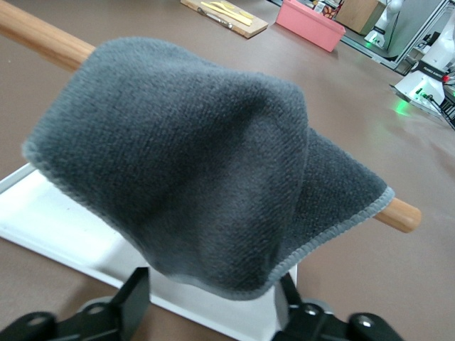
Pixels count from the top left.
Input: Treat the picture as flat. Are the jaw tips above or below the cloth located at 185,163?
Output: In the picture, the jaw tips are below the cloth located at 185,163.
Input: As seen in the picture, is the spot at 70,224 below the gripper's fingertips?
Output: No.
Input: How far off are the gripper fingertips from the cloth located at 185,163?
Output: Around 87 mm to the cloth located at 185,163.
